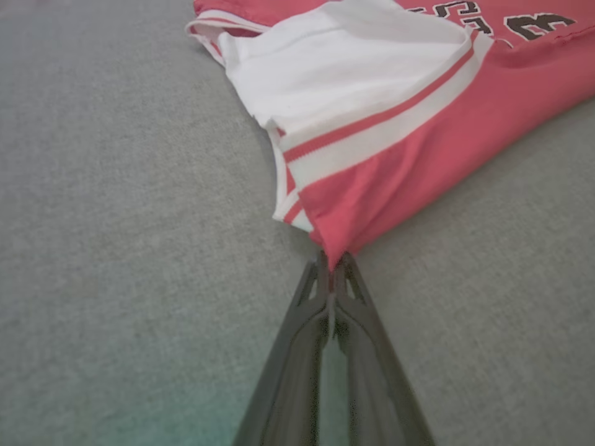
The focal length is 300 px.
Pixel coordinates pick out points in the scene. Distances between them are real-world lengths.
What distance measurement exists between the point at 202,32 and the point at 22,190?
129 mm

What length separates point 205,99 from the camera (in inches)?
6.38

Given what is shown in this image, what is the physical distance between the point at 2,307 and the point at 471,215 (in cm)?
17.6

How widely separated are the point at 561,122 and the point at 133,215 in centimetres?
22.3

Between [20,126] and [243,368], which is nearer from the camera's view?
[243,368]

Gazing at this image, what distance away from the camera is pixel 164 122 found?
0.152 metres

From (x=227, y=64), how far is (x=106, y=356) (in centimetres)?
14.6

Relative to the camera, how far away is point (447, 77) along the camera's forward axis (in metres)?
0.138

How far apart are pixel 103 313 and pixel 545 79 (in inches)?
9.47

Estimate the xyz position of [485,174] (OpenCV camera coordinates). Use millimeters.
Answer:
(89, -23, 135)

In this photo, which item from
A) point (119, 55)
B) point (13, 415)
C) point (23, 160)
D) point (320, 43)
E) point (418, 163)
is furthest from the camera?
point (119, 55)

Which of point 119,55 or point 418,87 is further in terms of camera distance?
point 119,55

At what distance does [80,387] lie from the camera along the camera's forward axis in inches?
3.59

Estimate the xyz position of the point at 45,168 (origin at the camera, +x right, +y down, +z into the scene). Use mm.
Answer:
(-106, -23, 137)

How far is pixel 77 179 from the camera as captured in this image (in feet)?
0.434

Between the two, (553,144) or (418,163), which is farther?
(553,144)

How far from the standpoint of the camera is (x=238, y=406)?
8.9 cm

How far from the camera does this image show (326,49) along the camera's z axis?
0.527 feet

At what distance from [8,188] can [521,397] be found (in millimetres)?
210

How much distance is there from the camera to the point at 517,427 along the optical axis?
3.37 inches

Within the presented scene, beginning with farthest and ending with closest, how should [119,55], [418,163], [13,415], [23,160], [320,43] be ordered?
[119,55] → [320,43] → [23,160] → [418,163] → [13,415]

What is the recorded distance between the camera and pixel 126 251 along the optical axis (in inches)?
4.50

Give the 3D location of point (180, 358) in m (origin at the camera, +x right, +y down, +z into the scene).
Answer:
(-0.036, 0.042, 0.095)
